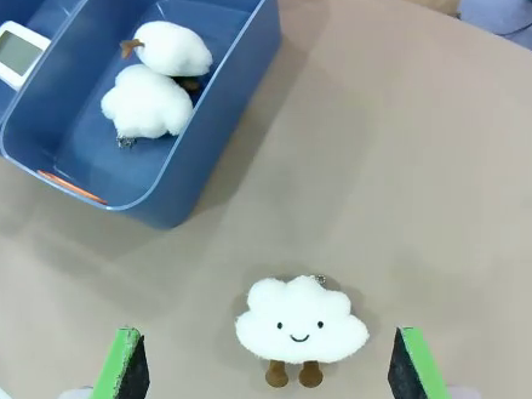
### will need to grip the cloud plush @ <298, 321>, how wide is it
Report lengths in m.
0.07 meters.

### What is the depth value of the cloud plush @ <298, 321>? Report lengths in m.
0.33 meters.

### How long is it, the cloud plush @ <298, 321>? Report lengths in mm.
96 millimeters.

